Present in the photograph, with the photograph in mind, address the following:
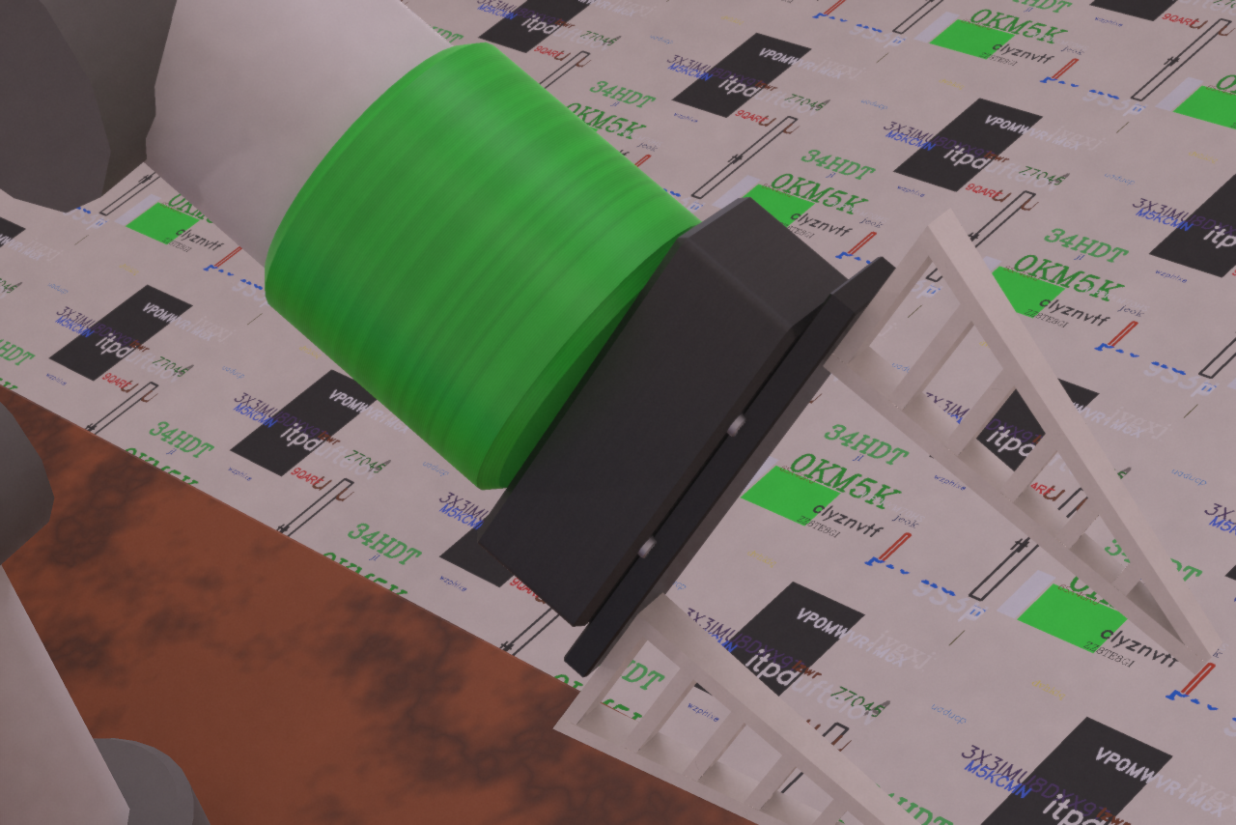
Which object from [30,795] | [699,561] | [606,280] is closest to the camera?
[606,280]

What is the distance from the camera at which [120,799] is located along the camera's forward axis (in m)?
0.949

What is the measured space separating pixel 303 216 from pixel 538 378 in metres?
0.054

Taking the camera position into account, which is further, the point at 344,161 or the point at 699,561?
the point at 699,561

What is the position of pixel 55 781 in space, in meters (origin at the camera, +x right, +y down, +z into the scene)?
(-0.171, 0.112, 0.913)

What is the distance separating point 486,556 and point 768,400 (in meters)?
1.522

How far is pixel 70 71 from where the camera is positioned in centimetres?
55.2

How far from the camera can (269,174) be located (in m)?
0.559

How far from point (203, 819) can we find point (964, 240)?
19.63 inches

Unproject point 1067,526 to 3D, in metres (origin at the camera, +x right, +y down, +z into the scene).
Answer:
(0.080, 0.020, 0.534)

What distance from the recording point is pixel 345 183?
1.801ft

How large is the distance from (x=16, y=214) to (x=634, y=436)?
210.6cm

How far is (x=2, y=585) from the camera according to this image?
889mm

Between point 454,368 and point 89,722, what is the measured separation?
1.764 ft

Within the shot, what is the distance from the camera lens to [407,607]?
3.452 ft

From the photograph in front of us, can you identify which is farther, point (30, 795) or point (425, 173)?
point (30, 795)

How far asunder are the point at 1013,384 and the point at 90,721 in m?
0.591

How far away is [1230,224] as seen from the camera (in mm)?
2126

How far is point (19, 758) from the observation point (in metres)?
0.902

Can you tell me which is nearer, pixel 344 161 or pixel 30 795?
pixel 344 161

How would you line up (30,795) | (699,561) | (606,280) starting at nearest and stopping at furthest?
(606,280), (30,795), (699,561)

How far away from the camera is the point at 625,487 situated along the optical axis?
1.845 ft

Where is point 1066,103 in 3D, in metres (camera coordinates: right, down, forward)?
(0.344, -0.236, 2.297)
